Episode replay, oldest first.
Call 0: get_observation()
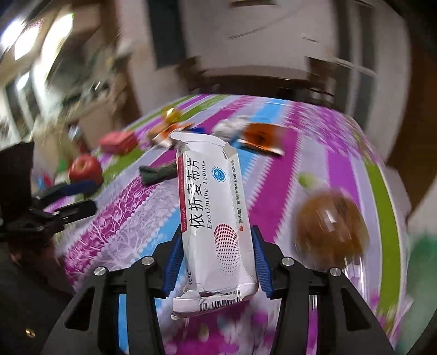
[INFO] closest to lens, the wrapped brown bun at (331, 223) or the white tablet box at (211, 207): white tablet box
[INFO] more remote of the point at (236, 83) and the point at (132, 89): point at (132, 89)
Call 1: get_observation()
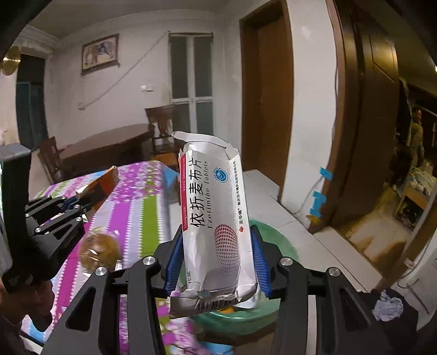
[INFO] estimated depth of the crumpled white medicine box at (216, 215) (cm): 11
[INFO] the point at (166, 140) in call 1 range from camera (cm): 237
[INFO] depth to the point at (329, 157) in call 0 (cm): 28
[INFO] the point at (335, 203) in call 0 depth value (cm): 15
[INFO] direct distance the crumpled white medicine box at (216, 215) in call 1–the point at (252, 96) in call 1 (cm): 220
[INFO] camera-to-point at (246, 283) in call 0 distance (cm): 10
